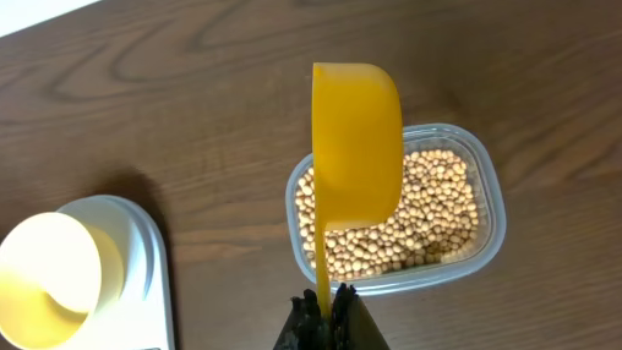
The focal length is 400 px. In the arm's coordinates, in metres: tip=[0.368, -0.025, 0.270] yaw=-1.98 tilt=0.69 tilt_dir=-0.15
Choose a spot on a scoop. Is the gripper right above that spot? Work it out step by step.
Scoop: at (358, 116)
Going straight down, the gripper lands at: (383, 296)
Gap right in the picture ≈ 0.011 m (measured parallel to the ground, though from here the point appears left of the landing spot)
Gap up in the picture ≈ 0.056 m
Picture right, in the arm's axes = (cos(yaw), sin(yaw)) = (cos(-1.98), sin(-1.98)) = (-0.398, -0.917)
Picture up, in the arm's axes = (-sin(yaw), cos(yaw)) = (0.917, -0.398)
Move = gap right × picture right + gap up × picture up = 0.011 × (-0.398, -0.917) + 0.056 × (0.917, -0.398) = (0.047, -0.032) m
Goal = tip + move = (0.368, -0.025) + (0.047, -0.032) = (0.415, -0.057) m
Length of the move = √(0.047² + (-0.032)²) = 0.057 m
Lined up (within 0.02 m)? 0.057 ≥ 0.02, so no
